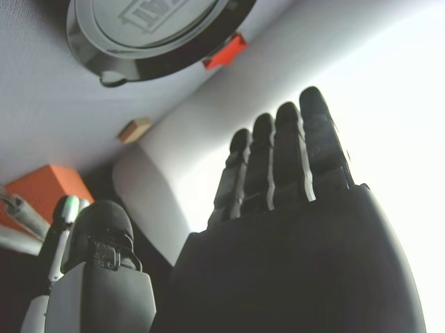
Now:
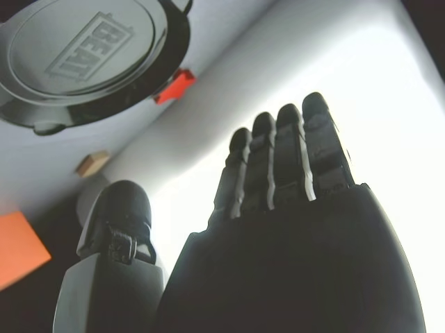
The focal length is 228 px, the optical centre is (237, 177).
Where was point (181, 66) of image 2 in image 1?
[239, 28]
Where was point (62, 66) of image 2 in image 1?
[135, 13]
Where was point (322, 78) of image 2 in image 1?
[381, 49]
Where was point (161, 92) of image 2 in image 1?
[214, 56]
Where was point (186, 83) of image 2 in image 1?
[237, 49]
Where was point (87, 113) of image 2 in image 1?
[146, 69]
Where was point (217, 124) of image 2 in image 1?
[261, 96]
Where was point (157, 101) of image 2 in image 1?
[207, 66]
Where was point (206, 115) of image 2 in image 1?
[251, 86]
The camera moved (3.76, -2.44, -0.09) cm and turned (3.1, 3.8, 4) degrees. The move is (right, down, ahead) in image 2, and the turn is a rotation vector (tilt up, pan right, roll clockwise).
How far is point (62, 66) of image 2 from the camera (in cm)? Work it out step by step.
Match in image 1: (135, 13)
Lens distortion: small
Corrected for the turn = (135, 13) rotated by (-3.1, -3.8, -4) degrees = (109, 34)
Disparity in x = 109 - 62 = 47 px
Pixels from centre = 109 - 237 = -128 px
Depth = (focal length · move right - pixels from centre · move ahead) / disparity = (228 · 3.76 - (-128) · (-0.09)) / 47 = (857.28 - 11.52) / 47 = 845.76 / 47 = 18.0 cm
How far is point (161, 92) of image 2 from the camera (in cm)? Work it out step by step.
Match in image 1: (214, 56)
Lens distortion: small
Corrected for the turn = (214, 56) rotated by (-3.1, -3.8, -4) degrees = (192, 73)
Disparity in x = 192 - 161 = 31 px
Pixels from centre = 192 - 237 = -45 px
Depth = (focal length · move right - pixels from centre · move ahead) / disparity = (228 · 3.76 - (-45) · (-0.09)) / 31 = (857.28 - 4.05) / 31 = 853.23 / 31 = 27.5 cm
